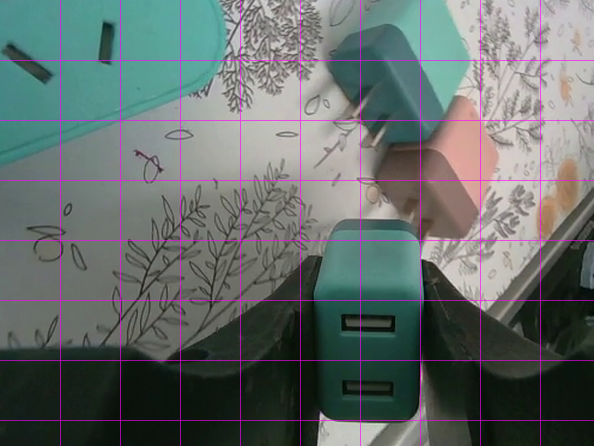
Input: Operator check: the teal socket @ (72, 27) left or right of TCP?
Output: Left
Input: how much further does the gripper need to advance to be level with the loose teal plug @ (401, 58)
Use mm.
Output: 56 mm
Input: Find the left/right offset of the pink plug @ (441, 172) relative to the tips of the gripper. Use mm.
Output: Right: 26 mm
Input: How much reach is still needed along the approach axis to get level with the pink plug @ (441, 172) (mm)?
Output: 41 mm
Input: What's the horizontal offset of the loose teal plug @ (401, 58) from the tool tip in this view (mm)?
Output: Right: 10 mm
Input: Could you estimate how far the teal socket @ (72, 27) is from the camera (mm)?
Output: 82 mm
